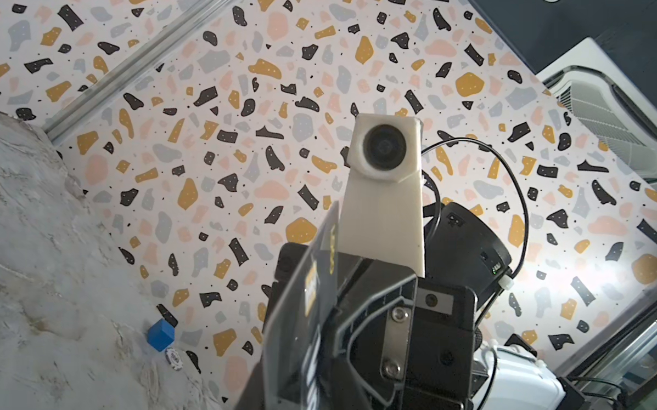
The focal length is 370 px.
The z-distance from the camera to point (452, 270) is 25.8 cm.
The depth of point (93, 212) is 68.4 cm.
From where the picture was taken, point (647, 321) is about 74.5 cm away.
